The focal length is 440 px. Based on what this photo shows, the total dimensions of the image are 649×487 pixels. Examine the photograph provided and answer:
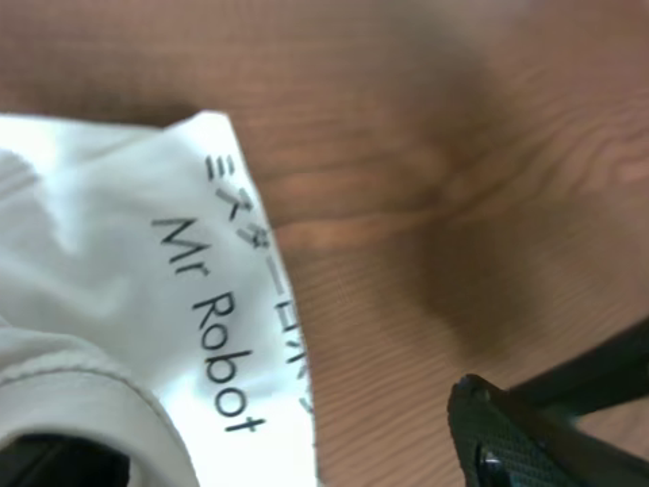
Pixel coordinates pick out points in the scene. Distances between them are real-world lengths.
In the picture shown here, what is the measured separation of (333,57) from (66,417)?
257 millimetres

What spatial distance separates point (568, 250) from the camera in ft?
1.099

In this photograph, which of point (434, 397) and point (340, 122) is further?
point (340, 122)

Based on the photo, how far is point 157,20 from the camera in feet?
0.729

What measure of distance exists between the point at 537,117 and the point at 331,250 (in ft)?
0.804

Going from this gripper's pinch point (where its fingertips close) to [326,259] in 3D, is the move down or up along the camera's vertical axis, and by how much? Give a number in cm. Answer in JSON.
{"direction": "up", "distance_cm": 2.6}

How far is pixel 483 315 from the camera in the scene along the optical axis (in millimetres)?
272

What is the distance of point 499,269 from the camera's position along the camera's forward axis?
0.291 m

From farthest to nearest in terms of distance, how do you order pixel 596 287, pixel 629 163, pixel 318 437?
pixel 629 163 > pixel 596 287 > pixel 318 437

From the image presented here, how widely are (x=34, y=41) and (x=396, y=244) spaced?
20.6 centimetres

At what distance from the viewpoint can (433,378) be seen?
23.9 cm

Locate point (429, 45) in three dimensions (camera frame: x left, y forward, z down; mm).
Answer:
(-77, 329, -146)

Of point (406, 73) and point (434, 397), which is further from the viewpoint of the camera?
point (406, 73)

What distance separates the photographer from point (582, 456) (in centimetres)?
6.7

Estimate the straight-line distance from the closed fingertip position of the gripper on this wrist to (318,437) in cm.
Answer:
11.6

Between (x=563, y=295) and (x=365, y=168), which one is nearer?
(x=365, y=168)

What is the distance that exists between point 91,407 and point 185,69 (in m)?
0.191

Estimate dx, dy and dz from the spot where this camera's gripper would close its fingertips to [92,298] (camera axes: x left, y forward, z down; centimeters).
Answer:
(8.1, 6.5, -1.3)

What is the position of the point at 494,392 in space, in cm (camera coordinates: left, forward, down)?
(-3.3, 8.7, 2.9)

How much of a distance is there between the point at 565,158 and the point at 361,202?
219mm

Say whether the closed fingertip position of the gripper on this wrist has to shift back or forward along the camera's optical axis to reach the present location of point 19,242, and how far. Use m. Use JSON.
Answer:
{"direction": "forward", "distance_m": 0.060}

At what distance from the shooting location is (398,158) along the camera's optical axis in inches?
10.90

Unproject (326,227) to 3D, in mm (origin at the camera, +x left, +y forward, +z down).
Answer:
(-1, 235, -8)

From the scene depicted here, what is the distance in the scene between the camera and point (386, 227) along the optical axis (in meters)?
0.255

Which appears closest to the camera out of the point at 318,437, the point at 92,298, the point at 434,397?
the point at 92,298

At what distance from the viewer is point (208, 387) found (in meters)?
0.166

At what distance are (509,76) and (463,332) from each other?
229 millimetres
